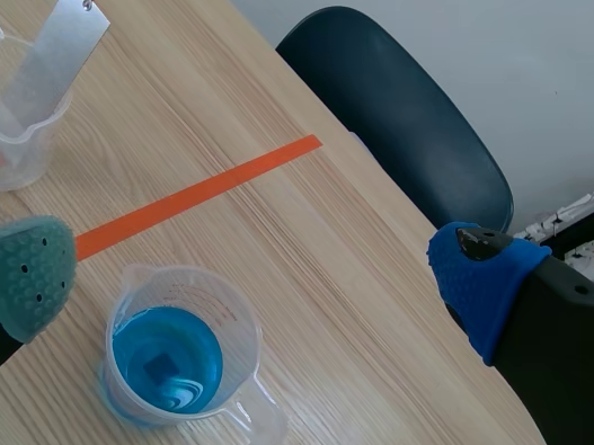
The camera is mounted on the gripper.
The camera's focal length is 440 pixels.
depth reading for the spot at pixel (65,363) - 11.8 inches.
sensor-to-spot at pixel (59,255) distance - 4.0 inches.
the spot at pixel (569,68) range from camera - 51.2 inches.
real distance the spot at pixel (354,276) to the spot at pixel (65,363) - 11.2 inches.
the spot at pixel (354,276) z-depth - 18.6 inches.
